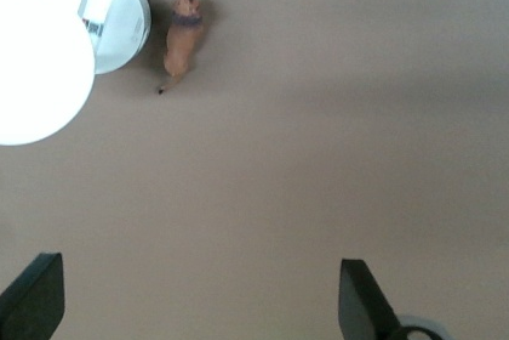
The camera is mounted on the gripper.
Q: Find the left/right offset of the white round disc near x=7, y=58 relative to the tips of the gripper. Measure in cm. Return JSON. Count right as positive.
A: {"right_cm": -14.9}
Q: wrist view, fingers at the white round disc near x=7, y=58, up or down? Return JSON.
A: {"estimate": "up"}
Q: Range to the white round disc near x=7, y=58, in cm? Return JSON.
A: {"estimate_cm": 33.2}
